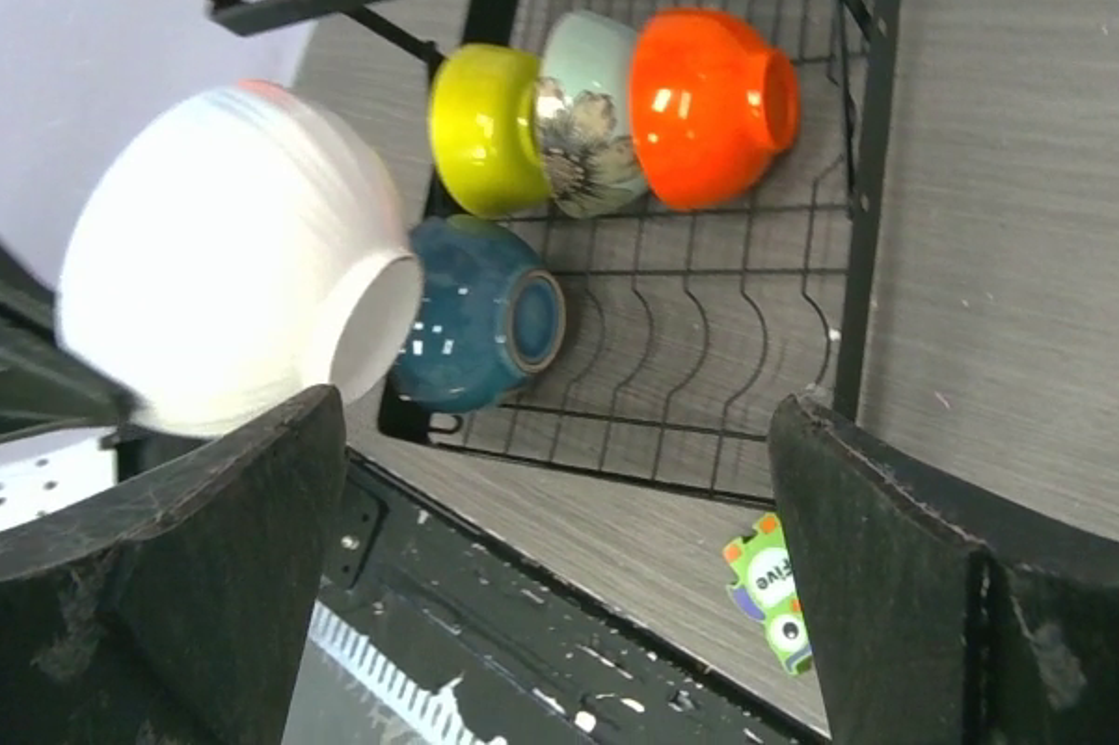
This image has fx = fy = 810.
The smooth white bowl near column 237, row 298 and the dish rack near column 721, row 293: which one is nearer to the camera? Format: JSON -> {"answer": "smooth white bowl"}
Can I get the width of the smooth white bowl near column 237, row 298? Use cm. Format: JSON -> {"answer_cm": 9.6}
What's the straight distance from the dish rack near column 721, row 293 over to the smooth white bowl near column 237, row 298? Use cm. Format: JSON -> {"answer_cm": 31.6}
